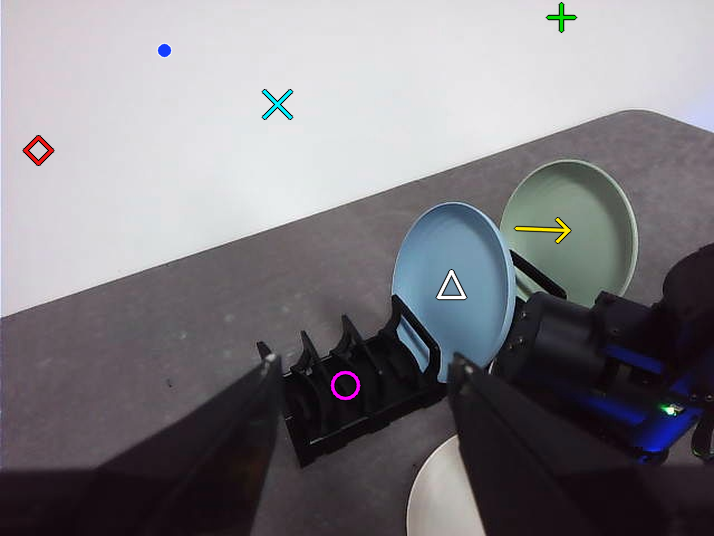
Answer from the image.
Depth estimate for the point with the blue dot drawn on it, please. About 69.6cm.
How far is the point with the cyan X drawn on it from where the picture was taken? About 79.6cm.
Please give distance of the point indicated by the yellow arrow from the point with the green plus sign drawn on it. About 49.8cm.
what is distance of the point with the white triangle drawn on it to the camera About 58.2cm.
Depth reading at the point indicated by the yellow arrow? About 60.9cm.
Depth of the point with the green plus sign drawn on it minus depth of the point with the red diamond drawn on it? About 19.3cm.
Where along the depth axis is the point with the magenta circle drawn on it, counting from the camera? About 58.0cm.
